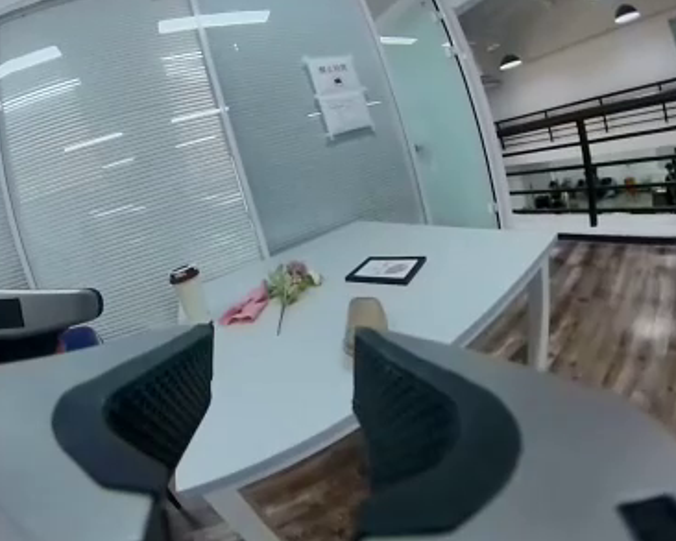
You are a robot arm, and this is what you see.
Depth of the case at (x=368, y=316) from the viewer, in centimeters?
55.7 cm
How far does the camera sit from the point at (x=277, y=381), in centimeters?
52.8 cm
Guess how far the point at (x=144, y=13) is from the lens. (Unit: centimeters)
74.7 cm
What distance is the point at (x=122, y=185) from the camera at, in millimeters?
935 mm
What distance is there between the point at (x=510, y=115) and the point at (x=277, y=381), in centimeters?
585.6 cm
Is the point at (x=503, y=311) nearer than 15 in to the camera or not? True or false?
false
